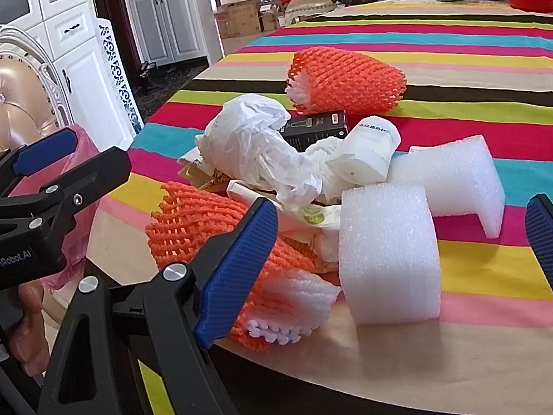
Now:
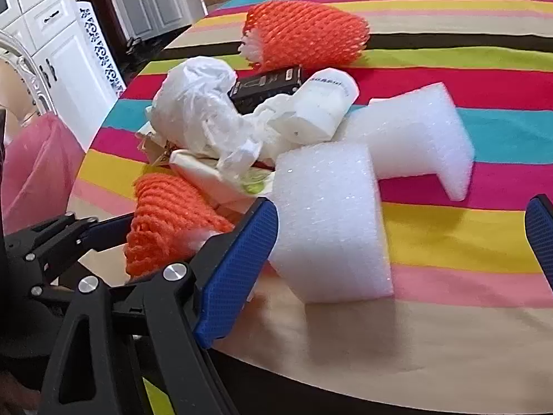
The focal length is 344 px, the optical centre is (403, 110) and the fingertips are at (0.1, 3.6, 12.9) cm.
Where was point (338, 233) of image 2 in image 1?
[406, 259]
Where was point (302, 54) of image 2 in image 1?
[346, 101]
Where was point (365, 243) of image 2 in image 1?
[429, 268]
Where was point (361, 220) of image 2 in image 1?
[425, 249]
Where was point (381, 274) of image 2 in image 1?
[435, 297]
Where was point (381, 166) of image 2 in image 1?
[432, 205]
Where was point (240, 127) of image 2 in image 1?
[301, 164]
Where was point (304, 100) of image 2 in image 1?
[359, 145]
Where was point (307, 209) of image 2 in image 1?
[377, 239]
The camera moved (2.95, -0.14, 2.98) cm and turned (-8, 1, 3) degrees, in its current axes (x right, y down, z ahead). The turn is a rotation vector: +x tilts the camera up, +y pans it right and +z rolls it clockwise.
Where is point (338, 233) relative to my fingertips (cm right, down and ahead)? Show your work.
In image 1: (406, 259)
Lens distortion: small
Without the rotation = (406, 259) rotated by (8, -1, -3) degrees = (406, 205)
Parallax in x = 406 - 338 = 68 px
Pixels from centre = 406 - 403 = 3 px
Depth = (focal length × move right - pixels from centre × move ahead) / parallax = (344 × 2.95 - 3 × 2.98) / 68 = (1014.8 - 8.94) / 68 = 1005.86 / 68 = 14.8 cm
Right of the camera ≈ -2.9 cm
Down from the camera ≈ 5.6 cm
Offset = (right, down, depth) - fingertips = (-2.9, 5.6, 14.8) - (0.1, 3.6, 12.9) = (-3.0, 2.0, 1.9) cm
Is that point where the fingertips would close? no
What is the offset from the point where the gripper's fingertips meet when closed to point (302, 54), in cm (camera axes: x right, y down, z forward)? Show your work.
In image 1: (346, 101)
Lens distortion: too large to triangulate
Estimated depth ≈ 31.3 cm
Right of the camera ≈ -9.6 cm
Down from the camera ≈ -5.3 cm
Offset = (right, down, depth) - fingertips = (-9.6, -5.3, 31.3) - (0.1, 3.6, 12.9) = (-9.7, -8.9, 18.4) cm
Is that point where the fingertips would close? no
